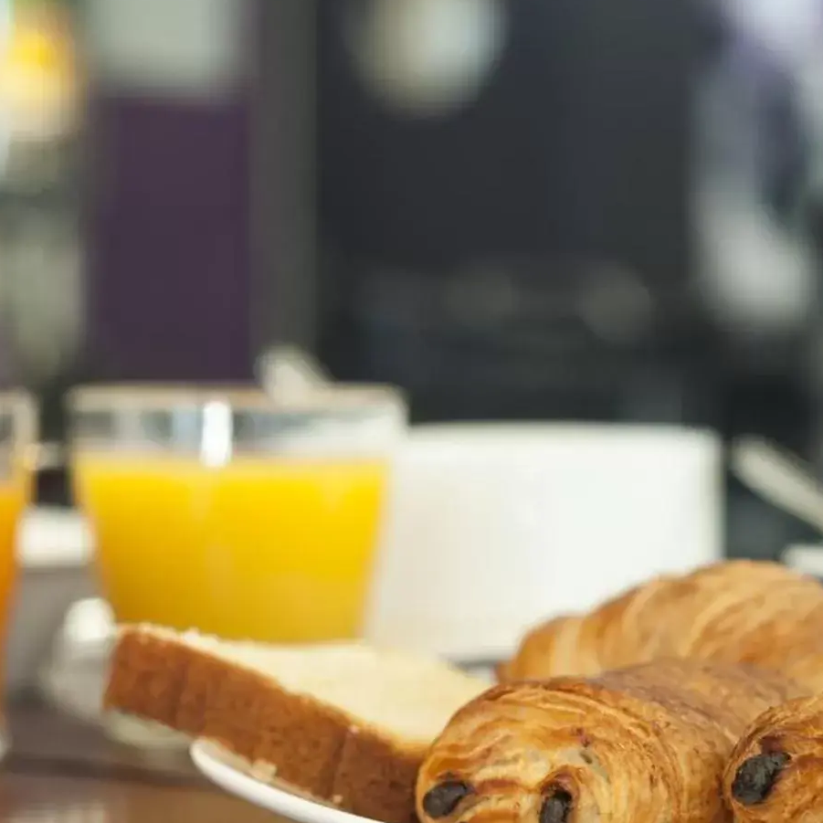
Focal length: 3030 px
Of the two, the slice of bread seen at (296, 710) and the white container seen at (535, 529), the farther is the white container.
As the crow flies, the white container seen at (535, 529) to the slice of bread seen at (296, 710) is 222mm.
